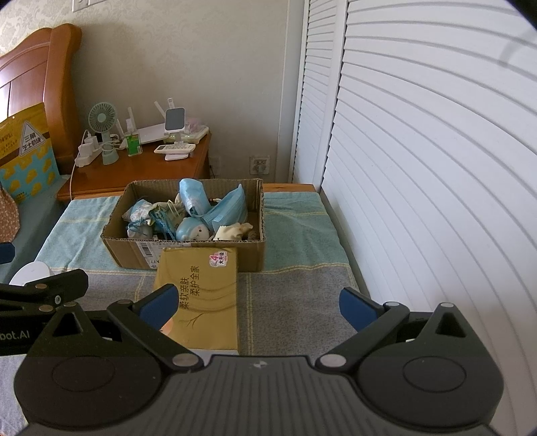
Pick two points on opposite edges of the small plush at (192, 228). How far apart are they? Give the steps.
True size ~ 4.5 cm
Edge pixels: (176, 229), (208, 228)
Size in pixels = sqrt((208 - 176)**2 + (229 - 228)**2) = 32 px
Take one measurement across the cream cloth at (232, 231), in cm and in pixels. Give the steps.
True size ~ 5.0 cm
Edge pixels: (216, 231), (250, 231)
Size in pixels = 250 - 216 = 34 px
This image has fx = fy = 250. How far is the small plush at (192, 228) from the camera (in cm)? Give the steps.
Depth = focal length * true size / size in pixels = 250 * 4.5 / 32 = 35.2 cm
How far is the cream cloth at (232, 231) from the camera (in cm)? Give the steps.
Depth = focal length * true size / size in pixels = 250 * 5.0 / 34 = 36.8 cm
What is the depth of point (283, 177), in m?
1.08
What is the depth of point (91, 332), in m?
0.06
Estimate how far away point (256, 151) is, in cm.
101.8
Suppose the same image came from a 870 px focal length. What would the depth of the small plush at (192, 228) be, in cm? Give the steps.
Depth = focal length * true size / size in pixels = 870 * 4.5 / 32 = 122.3 cm
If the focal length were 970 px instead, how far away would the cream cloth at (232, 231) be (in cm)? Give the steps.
Depth = focal length * true size / size in pixels = 970 * 5.0 / 34 = 142.6 cm
